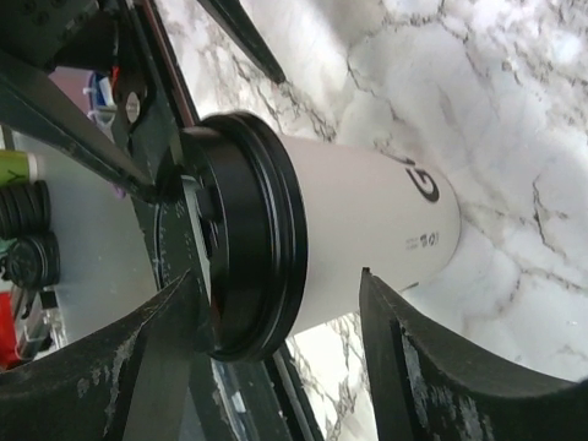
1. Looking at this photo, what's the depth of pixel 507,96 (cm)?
20 cm, roughly.
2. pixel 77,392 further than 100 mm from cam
Nope
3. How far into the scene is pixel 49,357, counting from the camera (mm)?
Around 89 mm.
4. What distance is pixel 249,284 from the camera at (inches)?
Somewhere near 6 in.
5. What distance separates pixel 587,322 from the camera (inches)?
7 in from the camera.
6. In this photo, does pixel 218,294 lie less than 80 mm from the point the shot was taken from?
Nope
